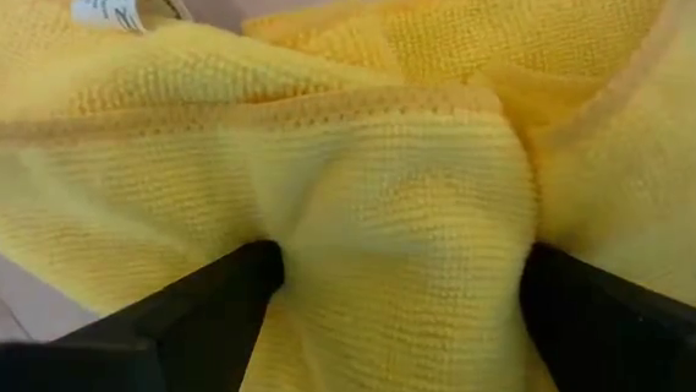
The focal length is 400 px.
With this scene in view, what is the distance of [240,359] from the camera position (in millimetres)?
85

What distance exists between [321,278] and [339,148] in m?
0.032

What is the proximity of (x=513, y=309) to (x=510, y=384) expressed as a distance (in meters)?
0.018

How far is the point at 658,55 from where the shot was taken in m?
0.086

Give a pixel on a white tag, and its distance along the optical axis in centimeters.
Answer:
(127,3), 8.8 centimeters

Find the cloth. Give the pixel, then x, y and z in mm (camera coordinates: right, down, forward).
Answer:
[399, 250], at (11, 11, 84)

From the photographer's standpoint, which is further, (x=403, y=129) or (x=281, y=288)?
(x=281, y=288)

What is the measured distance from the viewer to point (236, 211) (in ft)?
0.316

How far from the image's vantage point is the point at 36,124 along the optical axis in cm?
9.1

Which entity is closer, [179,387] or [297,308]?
[179,387]

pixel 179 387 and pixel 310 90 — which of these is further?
pixel 310 90

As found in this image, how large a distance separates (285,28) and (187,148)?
1.46 inches

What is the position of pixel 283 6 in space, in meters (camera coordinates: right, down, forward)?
(-0.016, -0.047, 0.099)

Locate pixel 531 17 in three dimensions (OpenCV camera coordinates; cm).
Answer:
(4.5, -4.4, 9.6)

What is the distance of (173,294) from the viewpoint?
7.2 centimetres

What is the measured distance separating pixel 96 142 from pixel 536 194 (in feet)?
0.329

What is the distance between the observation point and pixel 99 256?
0.101m

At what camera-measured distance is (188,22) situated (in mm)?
89

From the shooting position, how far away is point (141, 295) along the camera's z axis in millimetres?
101
